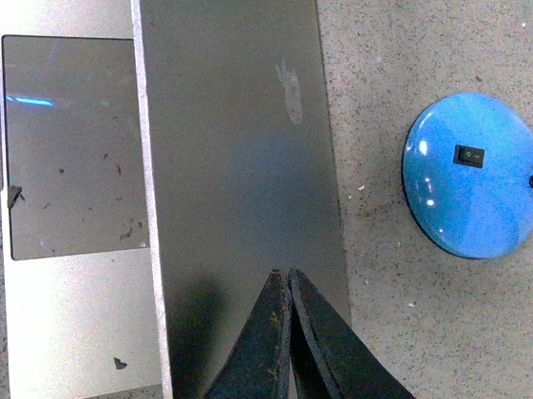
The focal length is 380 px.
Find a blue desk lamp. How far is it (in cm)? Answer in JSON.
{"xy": [476, 181], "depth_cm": 28.6}
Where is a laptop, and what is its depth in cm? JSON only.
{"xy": [81, 319], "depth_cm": 22.1}
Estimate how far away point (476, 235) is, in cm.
29.4
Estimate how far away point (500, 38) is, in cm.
34.3
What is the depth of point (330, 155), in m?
0.273
